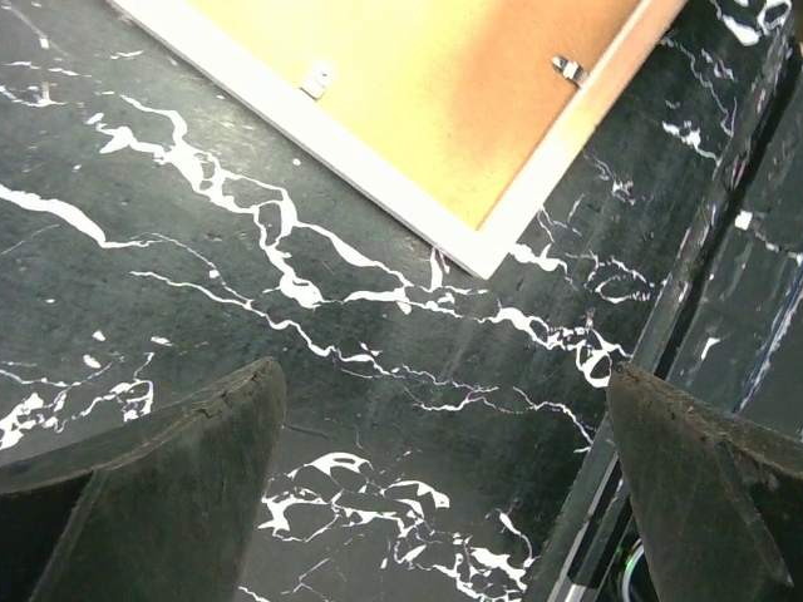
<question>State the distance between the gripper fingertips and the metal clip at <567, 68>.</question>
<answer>17.7cm</answer>
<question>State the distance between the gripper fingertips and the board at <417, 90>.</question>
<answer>14.4cm</answer>
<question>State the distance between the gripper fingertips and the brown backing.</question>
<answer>14.7cm</answer>
